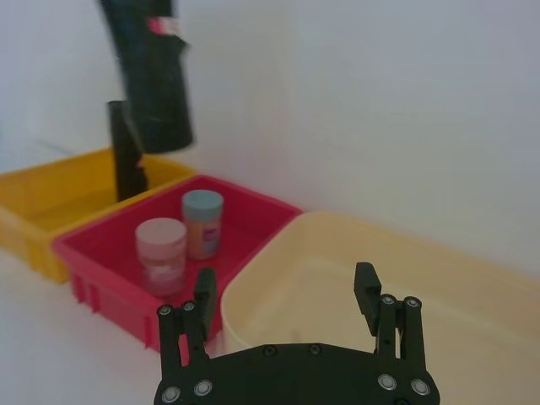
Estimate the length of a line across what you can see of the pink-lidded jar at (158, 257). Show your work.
Actual size ≈ 4.6 cm
Endpoints: (138, 257), (185, 257)
Size in pixels = 185 − 138 = 47 px
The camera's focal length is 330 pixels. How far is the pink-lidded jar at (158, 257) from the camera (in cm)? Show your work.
Distance = focal length × actual size / size in pixels = 330 × 4.6 / 47 = 32.3 cm
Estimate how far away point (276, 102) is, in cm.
44.7
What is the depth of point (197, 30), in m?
0.463
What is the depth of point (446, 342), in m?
0.369
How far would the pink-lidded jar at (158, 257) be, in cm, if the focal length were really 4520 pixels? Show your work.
Distance = focal length × actual size / size in pixels = 4520 × 4.6 / 47 = 442.4 cm
